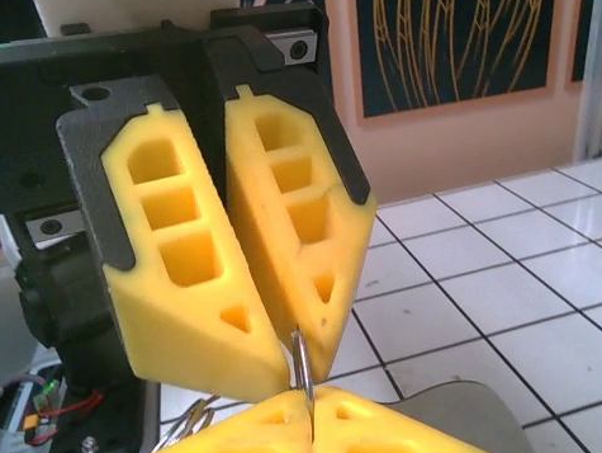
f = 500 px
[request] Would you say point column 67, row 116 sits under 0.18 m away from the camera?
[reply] Yes
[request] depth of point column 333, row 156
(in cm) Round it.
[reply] 11
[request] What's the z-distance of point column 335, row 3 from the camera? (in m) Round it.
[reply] 0.68
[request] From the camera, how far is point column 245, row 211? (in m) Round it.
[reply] 0.12
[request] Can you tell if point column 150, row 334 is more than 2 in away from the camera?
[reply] Yes
